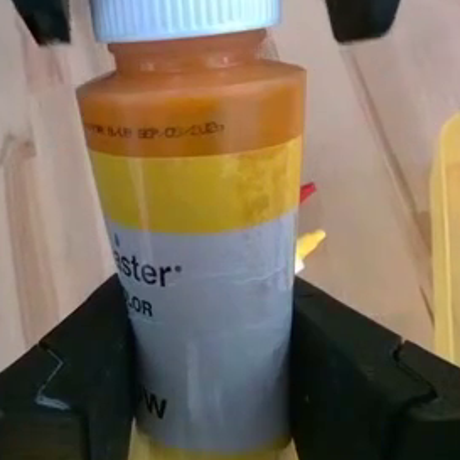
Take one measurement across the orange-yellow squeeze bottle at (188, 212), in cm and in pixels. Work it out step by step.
True span: about 2.7 cm
Edge pixels: (103, 212), (295, 212)
Span in the image = 295 - 103 = 192 px
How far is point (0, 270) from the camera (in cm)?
45.8
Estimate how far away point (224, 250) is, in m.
0.073
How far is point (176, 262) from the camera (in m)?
0.074
